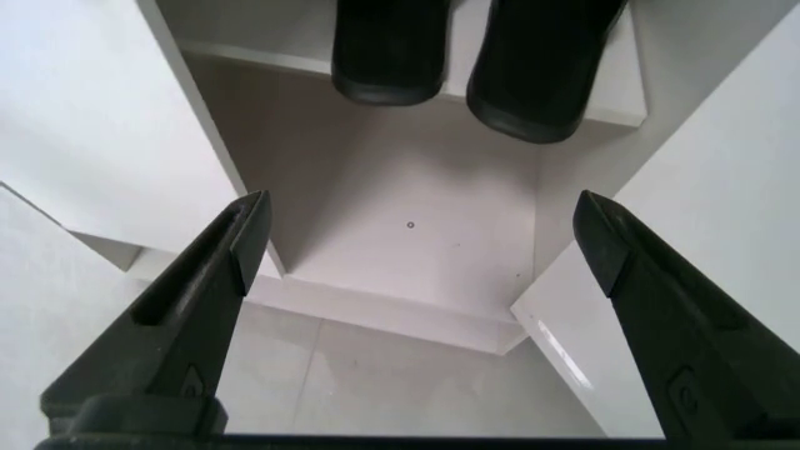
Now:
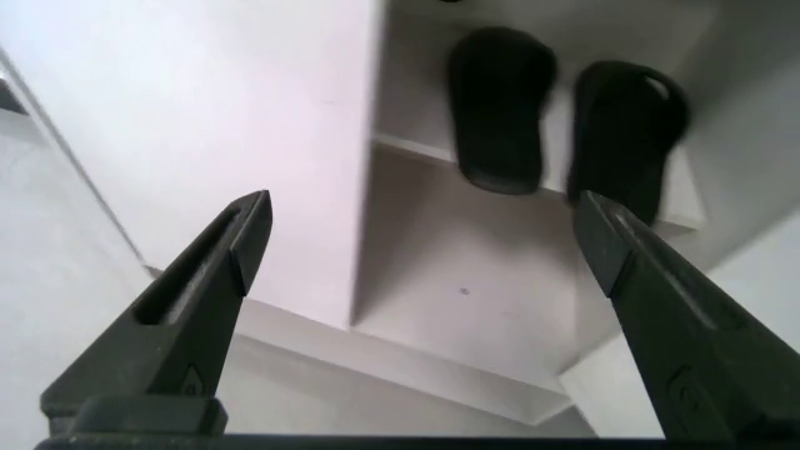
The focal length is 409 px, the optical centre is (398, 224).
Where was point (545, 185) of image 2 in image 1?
[448, 91]
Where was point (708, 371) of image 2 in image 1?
on the gripper
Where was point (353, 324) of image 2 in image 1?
[288, 271]
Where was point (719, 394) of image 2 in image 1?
on the gripper
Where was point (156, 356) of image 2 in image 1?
on the gripper
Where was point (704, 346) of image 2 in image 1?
on the gripper
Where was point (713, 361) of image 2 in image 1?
on the gripper
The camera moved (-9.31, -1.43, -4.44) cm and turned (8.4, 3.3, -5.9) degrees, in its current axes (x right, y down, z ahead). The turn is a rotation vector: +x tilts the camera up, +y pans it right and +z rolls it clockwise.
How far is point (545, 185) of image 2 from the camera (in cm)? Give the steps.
Match in image 1: (448, 91)
Lens distortion: small
Corrected for the turn = (448, 91) rotated by (-8.4, -3.3, 5.9) degrees = (433, 160)
Disparity in x = 433 - 545 = -112 px
Pixels from centre = 433 - 398 = 35 px
Depth = (focal length * move right - pixels from centre * move ahead) / disparity = (409 * (-9.31) - 35 * (-4.44)) / (-112) = (-3807.79 - (-155.4)) / (-112) = -3652.39 / (-112) = 32.6 cm
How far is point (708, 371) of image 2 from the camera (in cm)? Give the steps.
Match in image 1: it moves with the camera, so can't triangulate
Depth by eye ≈ 7.1 cm
